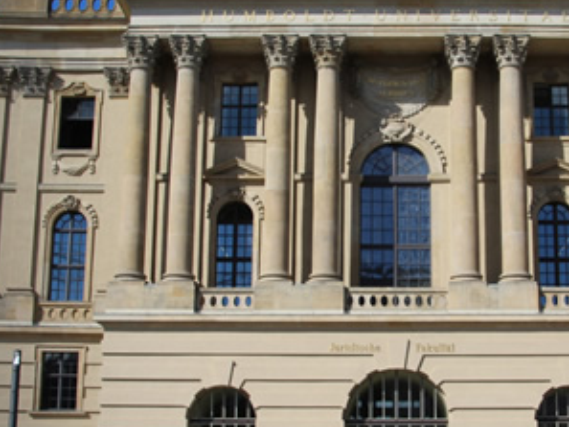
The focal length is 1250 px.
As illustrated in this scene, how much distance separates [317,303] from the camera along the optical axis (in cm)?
3982

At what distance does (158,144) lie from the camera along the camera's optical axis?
1730 inches

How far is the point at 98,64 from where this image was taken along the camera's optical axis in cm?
4599

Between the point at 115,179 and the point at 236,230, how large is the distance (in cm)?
487

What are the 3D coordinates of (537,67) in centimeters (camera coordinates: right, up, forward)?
(898, 517, 4384)

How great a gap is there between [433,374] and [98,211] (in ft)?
45.1

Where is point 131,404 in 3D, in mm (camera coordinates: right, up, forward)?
(-4748, -5959, 39396)

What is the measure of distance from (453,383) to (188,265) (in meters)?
9.48

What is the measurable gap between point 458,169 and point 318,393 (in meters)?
8.83

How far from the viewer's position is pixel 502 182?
135ft

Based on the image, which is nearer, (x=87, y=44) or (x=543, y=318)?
(x=543, y=318)

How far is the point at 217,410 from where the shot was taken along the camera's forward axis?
39759mm

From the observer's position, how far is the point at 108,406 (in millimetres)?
39444

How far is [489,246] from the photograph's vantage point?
138 ft

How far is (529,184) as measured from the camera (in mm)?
42778

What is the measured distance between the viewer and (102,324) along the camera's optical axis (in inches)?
1597

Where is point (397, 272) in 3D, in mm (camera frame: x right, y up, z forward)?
(3856, -2024, 42469)

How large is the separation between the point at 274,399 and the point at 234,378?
1.45 meters

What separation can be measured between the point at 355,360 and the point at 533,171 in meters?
9.44
